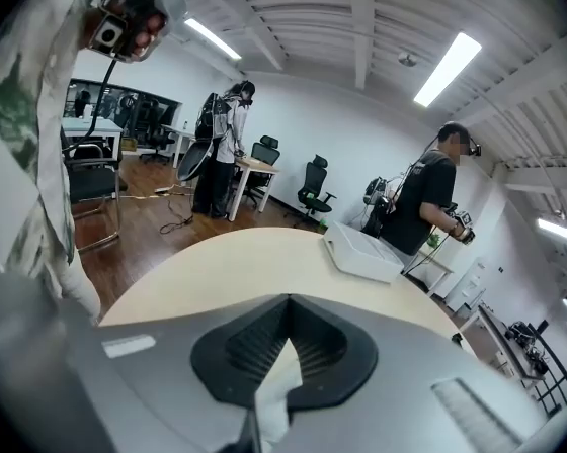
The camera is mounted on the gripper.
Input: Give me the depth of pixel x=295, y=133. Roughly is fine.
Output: I'd say 269 centimetres.
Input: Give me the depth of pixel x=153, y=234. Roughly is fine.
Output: I'd say 116 centimetres.
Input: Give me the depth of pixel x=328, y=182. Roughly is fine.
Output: I'd say 269 centimetres.
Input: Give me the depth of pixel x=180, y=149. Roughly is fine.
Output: I'd say 323 centimetres.
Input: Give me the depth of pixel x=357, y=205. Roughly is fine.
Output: I'd say 258 centimetres.
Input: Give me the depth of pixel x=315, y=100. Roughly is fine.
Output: I'd say 234 centimetres.
